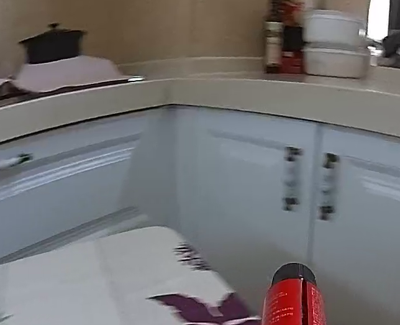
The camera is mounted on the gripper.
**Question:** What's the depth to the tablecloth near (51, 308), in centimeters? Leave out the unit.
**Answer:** 34.2

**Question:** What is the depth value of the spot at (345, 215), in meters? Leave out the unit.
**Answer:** 0.601

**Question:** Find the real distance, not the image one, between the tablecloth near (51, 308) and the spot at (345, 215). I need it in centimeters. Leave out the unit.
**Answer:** 47.7

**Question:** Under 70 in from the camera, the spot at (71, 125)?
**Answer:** yes

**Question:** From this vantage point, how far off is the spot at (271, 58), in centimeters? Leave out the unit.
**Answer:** 104.1

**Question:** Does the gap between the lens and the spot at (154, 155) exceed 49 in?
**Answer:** no

